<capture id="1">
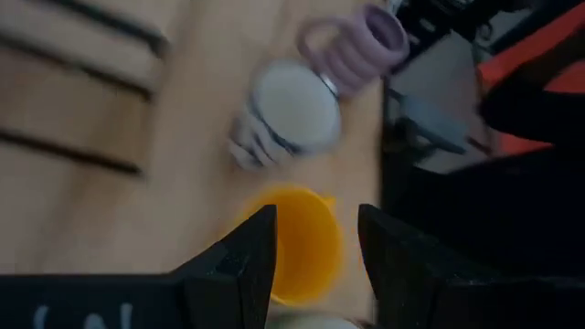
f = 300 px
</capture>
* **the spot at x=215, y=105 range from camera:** 13.5 inches.
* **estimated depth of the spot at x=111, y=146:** 10.8 inches.
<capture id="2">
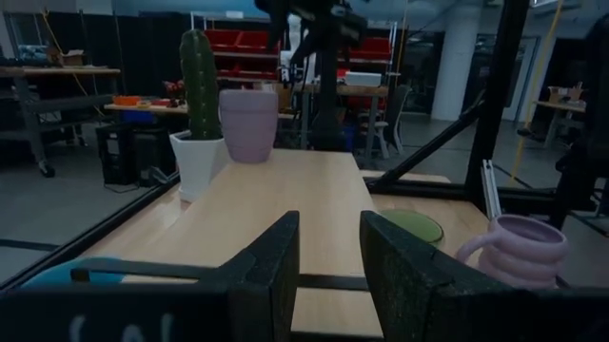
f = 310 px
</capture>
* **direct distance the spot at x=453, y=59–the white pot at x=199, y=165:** 211.4 inches.
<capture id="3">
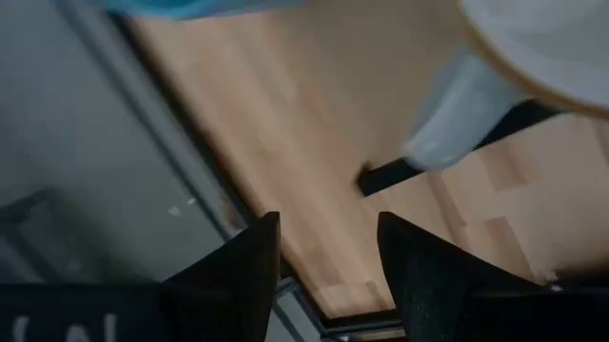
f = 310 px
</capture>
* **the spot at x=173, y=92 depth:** 15.8 inches.
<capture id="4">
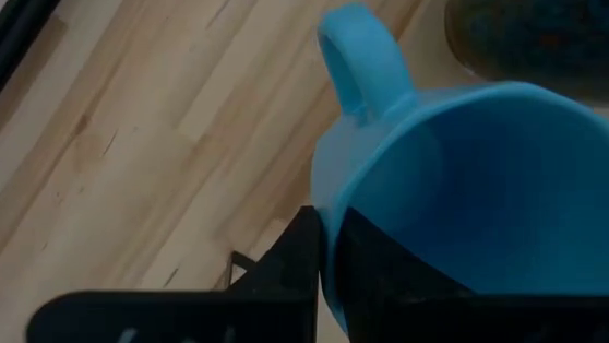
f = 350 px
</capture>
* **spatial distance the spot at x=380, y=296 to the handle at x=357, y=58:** 2.3 inches.
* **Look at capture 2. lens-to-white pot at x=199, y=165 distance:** 25.3 inches.
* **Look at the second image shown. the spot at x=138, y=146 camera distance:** 118.6 inches.
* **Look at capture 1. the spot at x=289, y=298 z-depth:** 8.7 inches.
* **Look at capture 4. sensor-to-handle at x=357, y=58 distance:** 3.6 inches.
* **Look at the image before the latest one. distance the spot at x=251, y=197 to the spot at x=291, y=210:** 2.4 inches.
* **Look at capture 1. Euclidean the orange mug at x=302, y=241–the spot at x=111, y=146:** 7.8 inches.
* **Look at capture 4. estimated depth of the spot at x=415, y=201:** 6.0 inches.
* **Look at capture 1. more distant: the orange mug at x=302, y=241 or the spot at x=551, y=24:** The spot at x=551, y=24.
